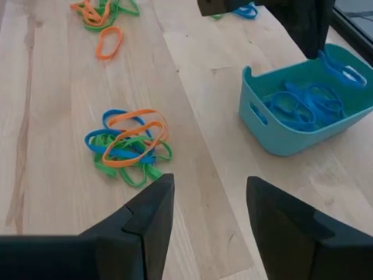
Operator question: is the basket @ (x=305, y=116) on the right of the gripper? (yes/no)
yes
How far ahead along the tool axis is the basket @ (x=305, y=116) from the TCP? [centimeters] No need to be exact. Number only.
20
